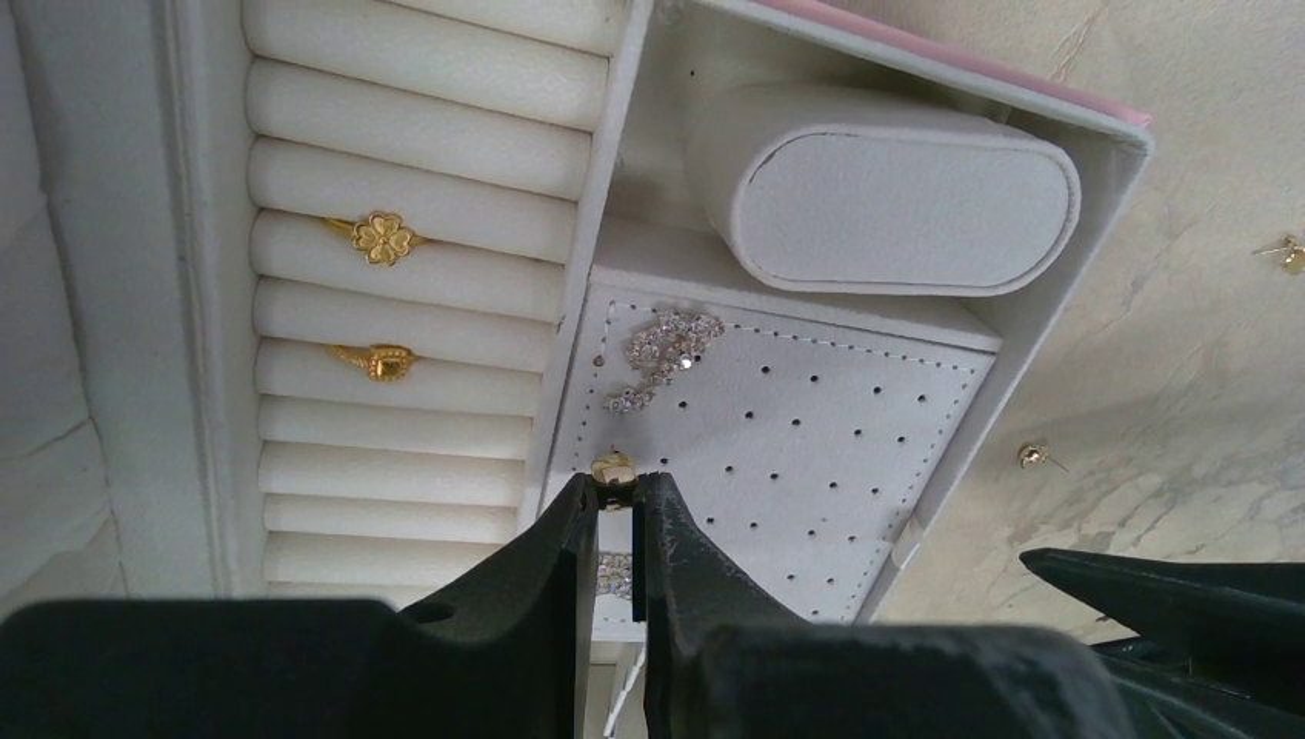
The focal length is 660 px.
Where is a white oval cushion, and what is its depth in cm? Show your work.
Location: (876, 193)
Edges: (690, 181), (1077, 204)
Size in pixels = √((1077 − 690)² + (204 − 181)²) = 388 px
Actual size ≈ 7.6 cm
Depth = focal length × actual size ÷ size in pixels = 660 × 7.6 ÷ 388 = 12.9 cm
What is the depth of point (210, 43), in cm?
10.1
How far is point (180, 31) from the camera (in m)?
0.097
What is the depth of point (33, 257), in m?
0.101
